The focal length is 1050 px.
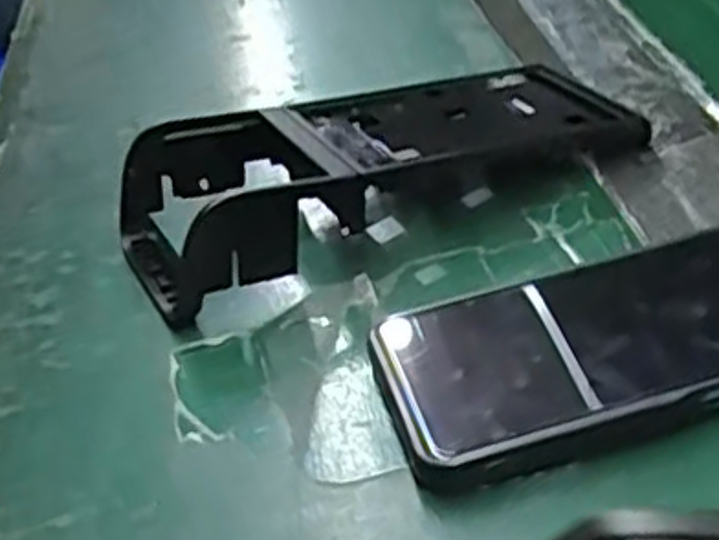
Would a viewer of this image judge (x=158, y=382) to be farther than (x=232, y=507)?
Yes

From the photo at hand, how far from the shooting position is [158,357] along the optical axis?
380mm

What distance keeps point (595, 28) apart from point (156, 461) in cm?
37.9

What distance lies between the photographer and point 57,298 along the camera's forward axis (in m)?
0.430

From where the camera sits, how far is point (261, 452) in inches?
12.91

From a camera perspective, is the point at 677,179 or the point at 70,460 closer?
the point at 70,460

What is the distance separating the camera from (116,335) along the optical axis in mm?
399

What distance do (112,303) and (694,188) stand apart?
240 mm

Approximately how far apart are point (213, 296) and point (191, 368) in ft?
0.101

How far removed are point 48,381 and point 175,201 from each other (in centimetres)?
10.7

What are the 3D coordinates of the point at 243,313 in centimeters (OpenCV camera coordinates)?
(-4.3, 1.6, 39.3)

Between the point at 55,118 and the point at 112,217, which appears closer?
the point at 112,217

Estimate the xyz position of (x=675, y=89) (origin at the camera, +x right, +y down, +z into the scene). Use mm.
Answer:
(155, -89, 510)

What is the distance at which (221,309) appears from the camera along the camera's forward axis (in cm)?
39.4

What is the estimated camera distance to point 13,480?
33.7cm

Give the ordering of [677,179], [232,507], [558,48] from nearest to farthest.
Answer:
[232,507], [677,179], [558,48]

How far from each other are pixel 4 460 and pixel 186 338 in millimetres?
76

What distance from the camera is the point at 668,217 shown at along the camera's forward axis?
1.378 ft

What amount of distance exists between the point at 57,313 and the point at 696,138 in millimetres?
281

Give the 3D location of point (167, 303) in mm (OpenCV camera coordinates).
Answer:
(-72, 13, 402)

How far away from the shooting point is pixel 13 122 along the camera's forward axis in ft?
2.010

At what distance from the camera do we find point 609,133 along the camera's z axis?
17.59 inches

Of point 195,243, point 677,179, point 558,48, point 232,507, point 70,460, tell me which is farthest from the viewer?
point 558,48
